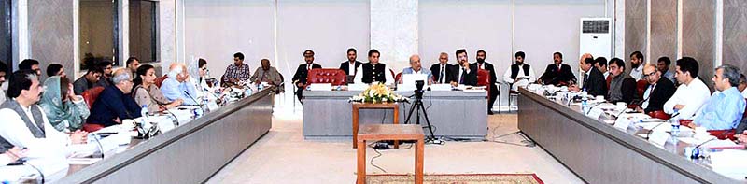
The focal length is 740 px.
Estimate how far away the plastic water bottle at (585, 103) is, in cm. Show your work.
Edge pixels: (582, 89), (586, 113)
True size ≈ 20.6 cm
Size in pixels = √((586 − 582)² + (113 − 89)²) = 24 px
Distance from the camera = focal length × true size ÷ size in pixels = 740 × 20.6 ÷ 24 = 635.2 cm
